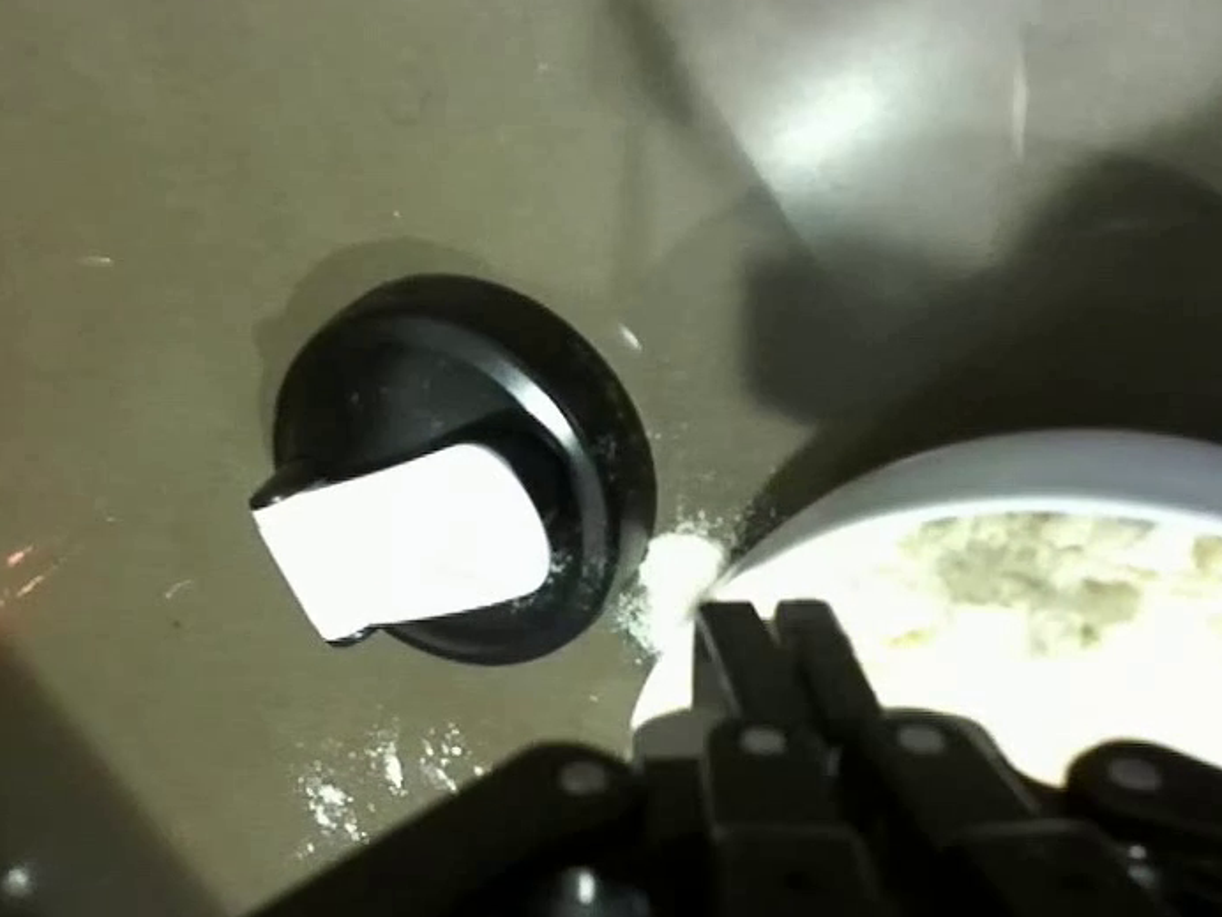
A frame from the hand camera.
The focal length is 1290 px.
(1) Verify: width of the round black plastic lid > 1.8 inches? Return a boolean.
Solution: true
